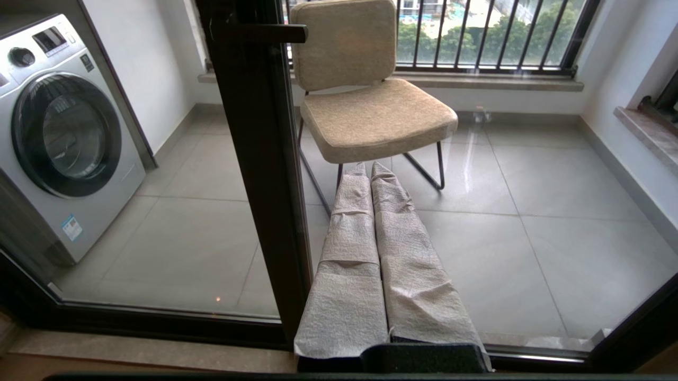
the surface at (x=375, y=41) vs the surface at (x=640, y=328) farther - The surface at (x=375, y=41).
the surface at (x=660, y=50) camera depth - 1.51 metres.
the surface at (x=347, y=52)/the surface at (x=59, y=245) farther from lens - The surface at (x=347, y=52).
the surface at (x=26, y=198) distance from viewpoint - 1.17 metres.
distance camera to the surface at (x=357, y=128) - 1.42 metres.
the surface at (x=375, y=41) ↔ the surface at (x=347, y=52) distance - 0.15 metres.
